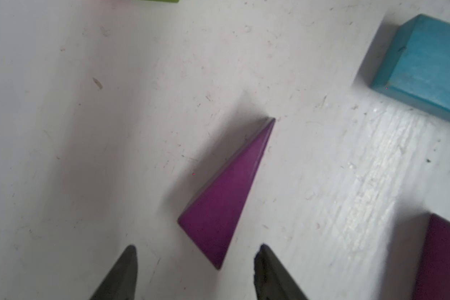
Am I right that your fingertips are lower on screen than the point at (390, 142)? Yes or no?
Yes.
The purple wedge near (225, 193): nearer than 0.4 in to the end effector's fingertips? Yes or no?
No.
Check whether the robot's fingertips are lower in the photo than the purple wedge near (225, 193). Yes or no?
Yes.
